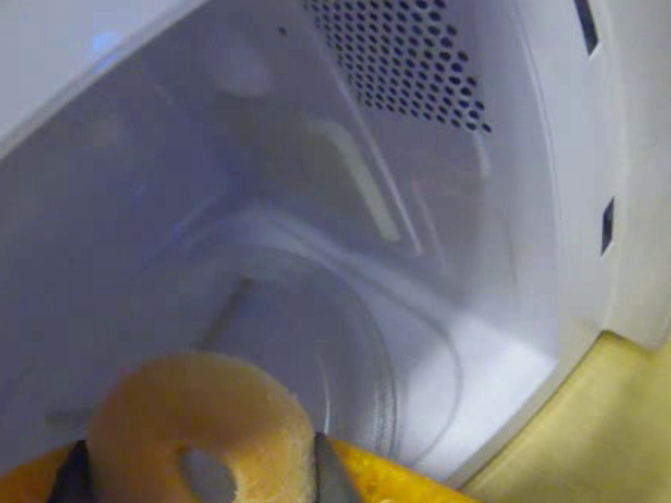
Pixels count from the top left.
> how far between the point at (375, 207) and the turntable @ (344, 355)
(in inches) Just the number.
2.9
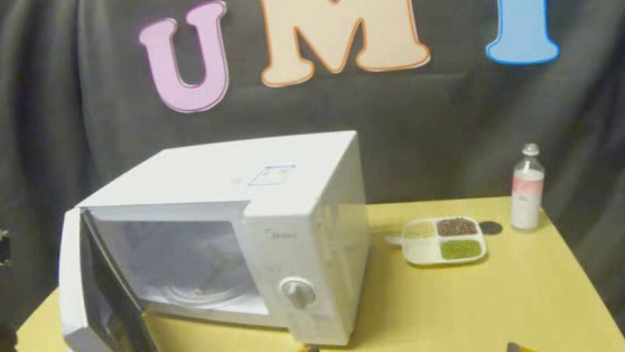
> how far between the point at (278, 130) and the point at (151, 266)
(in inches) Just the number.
16.8
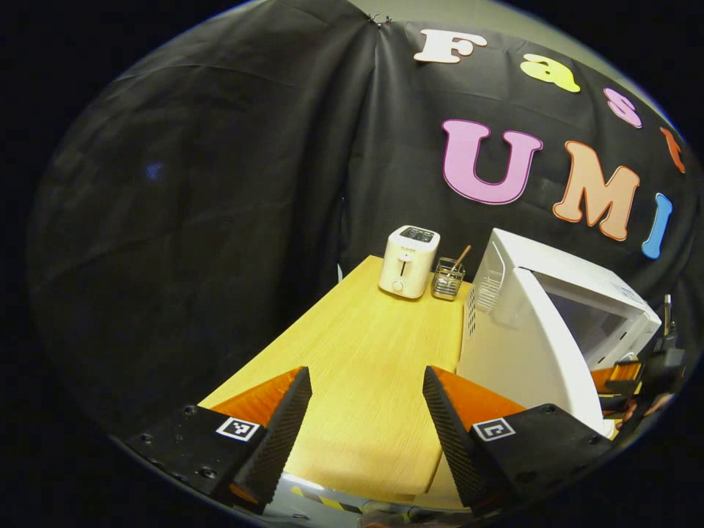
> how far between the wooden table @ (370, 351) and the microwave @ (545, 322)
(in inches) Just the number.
12.3
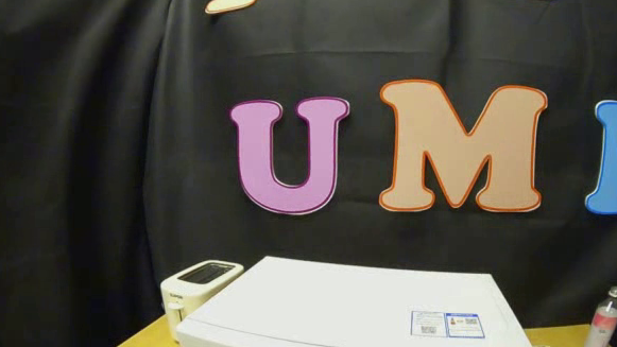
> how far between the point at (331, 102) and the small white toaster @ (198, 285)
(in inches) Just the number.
20.5
